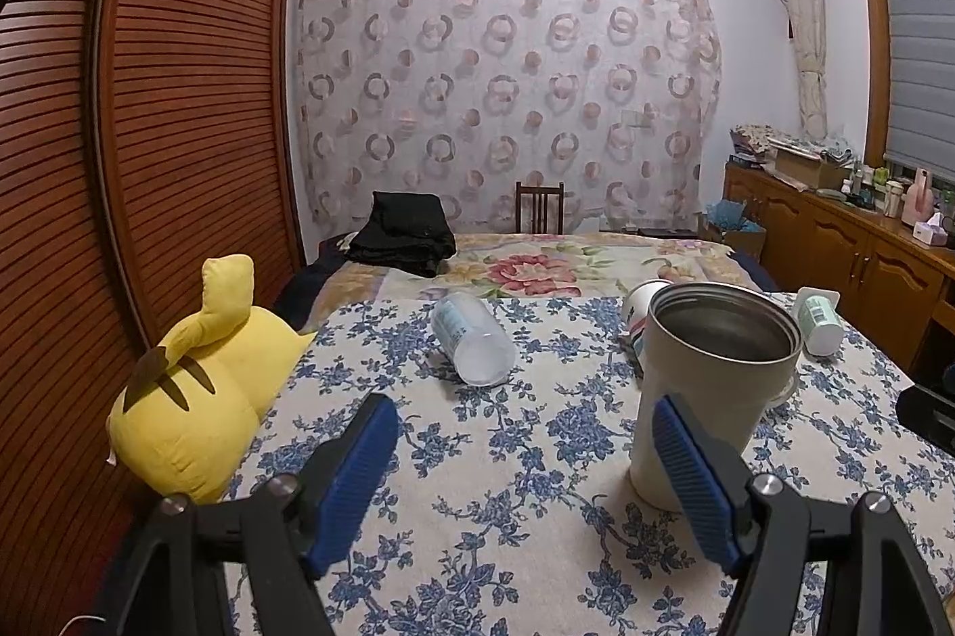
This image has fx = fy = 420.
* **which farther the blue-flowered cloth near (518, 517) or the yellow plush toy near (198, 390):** yellow plush toy
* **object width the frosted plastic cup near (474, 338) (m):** 0.054
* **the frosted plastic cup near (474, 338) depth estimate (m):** 0.346
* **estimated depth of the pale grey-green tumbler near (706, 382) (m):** 0.180
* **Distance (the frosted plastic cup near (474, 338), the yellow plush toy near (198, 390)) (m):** 0.449
